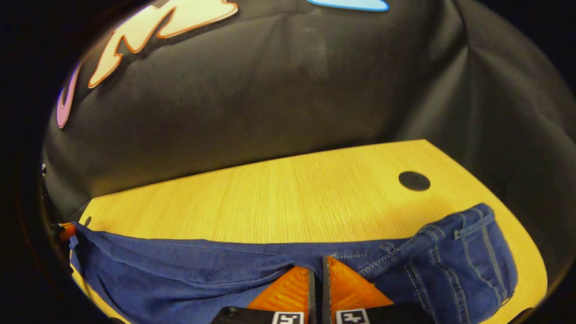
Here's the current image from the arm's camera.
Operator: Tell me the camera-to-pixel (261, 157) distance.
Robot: 0.400 metres
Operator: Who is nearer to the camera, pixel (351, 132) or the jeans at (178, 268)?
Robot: the jeans at (178, 268)
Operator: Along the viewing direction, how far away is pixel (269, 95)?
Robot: 0.325 metres
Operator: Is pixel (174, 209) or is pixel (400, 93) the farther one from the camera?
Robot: pixel (400, 93)
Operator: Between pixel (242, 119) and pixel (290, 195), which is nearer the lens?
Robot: pixel (290, 195)
